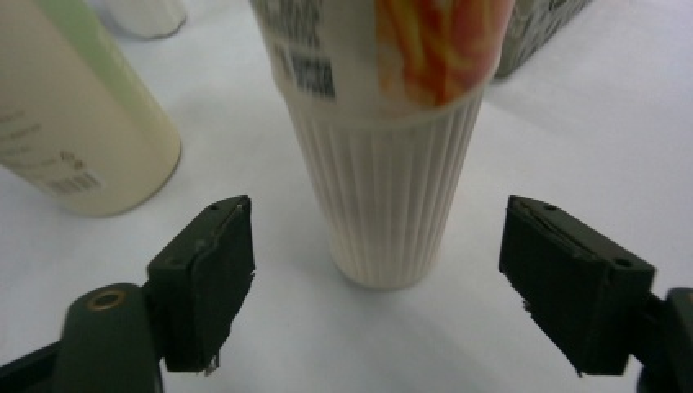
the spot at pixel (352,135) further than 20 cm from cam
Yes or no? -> No.
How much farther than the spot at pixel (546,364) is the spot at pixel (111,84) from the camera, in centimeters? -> Approx. 2.2 cm.
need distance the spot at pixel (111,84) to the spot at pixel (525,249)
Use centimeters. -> Approx. 18.6 cm.
